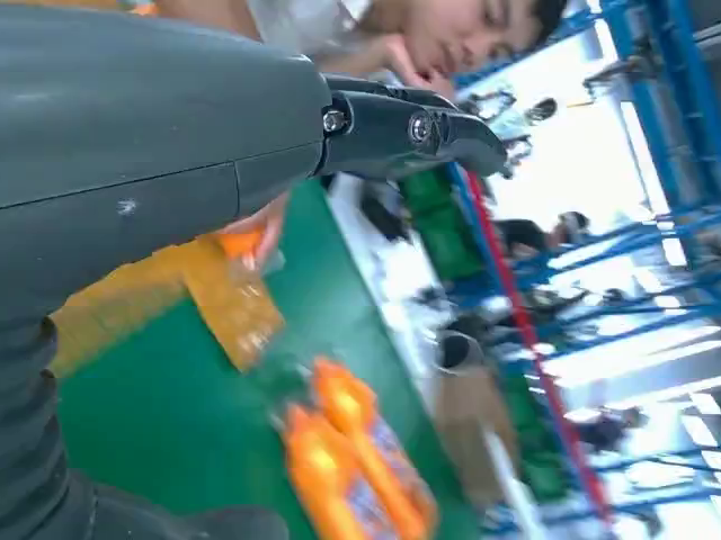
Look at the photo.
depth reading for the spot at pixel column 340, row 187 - 100 cm
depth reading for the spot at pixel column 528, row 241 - 309 cm
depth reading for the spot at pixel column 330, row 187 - 96 cm
